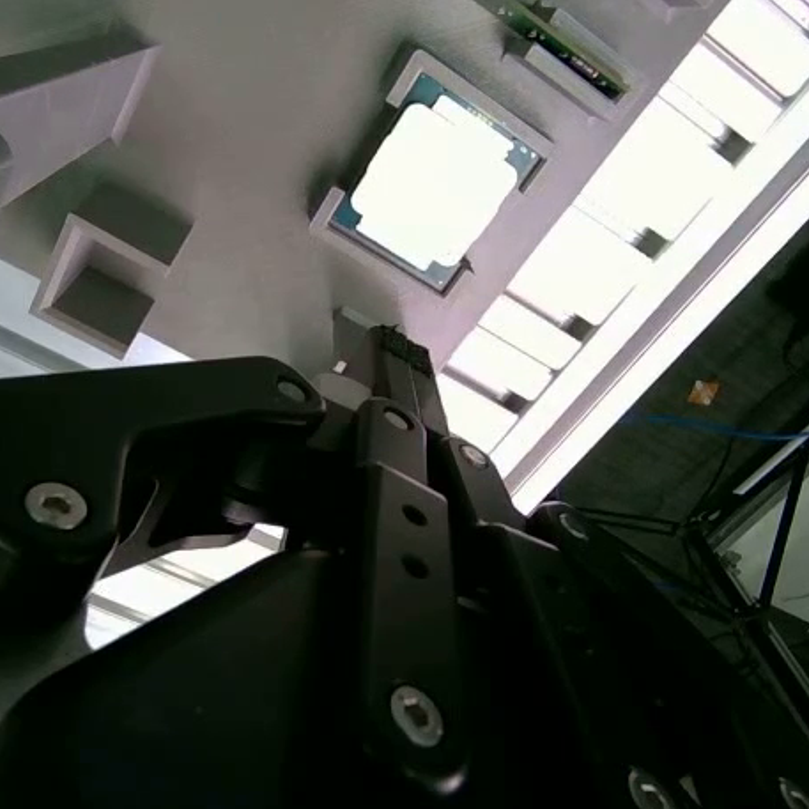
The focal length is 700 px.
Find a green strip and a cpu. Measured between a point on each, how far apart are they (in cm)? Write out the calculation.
Green strip: pixel (565, 53), depth: about 19.8 cm
Cpu: pixel (439, 186), depth: about 22.6 cm
Gap in the image plane: about 4.3 cm
Depth gap = 22.6 - 19.8 = 2.8 cm
Distance = sqrt(gap in the image plane^2 + depth gap^2) = sqrt(4.3^2 + 2.8^2) = 5.1 cm
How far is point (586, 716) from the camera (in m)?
0.073
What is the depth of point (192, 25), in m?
0.214
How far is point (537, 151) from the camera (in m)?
0.222
